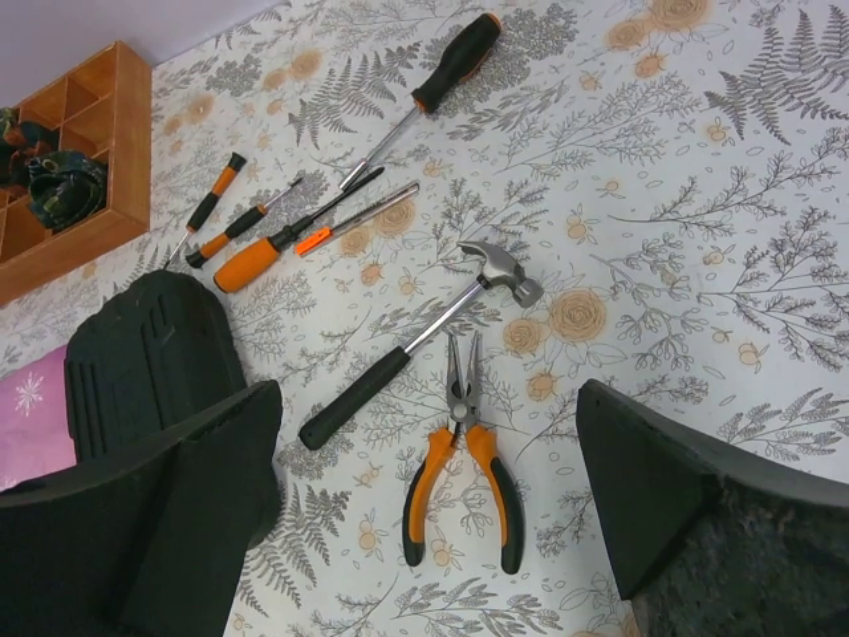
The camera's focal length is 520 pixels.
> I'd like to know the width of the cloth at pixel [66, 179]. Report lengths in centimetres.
approximately 8.0 centimetres
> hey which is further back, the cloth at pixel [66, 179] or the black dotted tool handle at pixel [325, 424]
the cloth
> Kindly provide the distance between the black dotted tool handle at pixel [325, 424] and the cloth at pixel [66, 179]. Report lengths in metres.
approximately 0.397 metres
